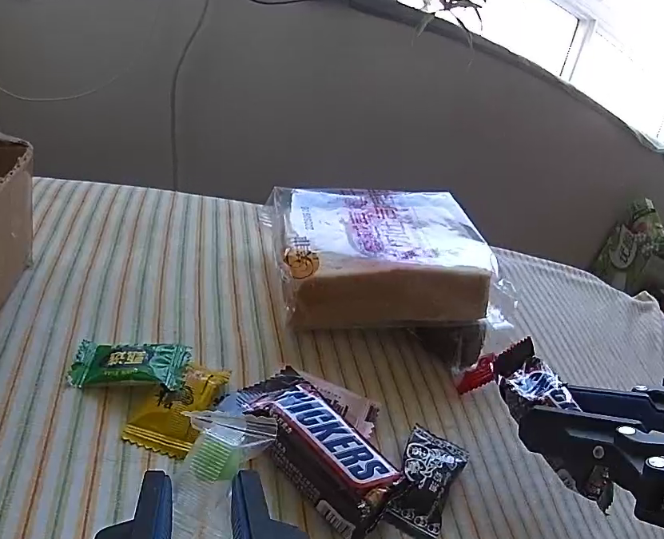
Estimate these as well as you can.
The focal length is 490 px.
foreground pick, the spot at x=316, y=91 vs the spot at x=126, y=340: The spot at x=126, y=340.
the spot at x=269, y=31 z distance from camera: 23 inches.
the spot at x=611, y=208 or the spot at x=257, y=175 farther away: The spot at x=611, y=208.
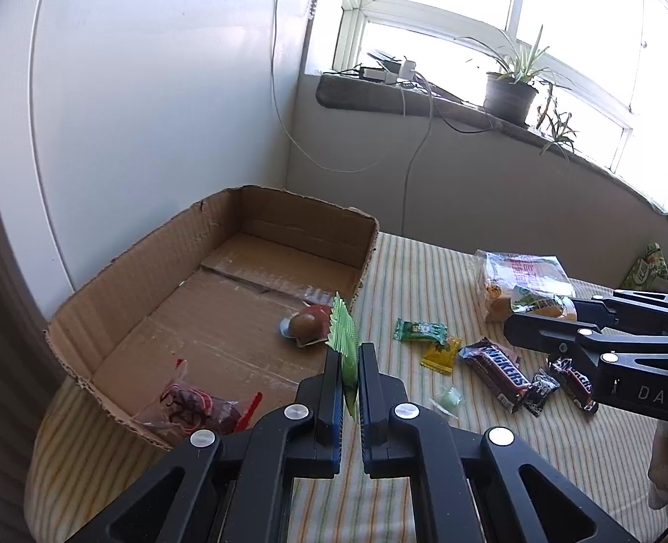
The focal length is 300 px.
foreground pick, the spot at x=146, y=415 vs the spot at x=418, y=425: The spot at x=418, y=425.
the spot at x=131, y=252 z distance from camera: 8 inches.
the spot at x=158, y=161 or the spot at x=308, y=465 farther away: The spot at x=158, y=161.
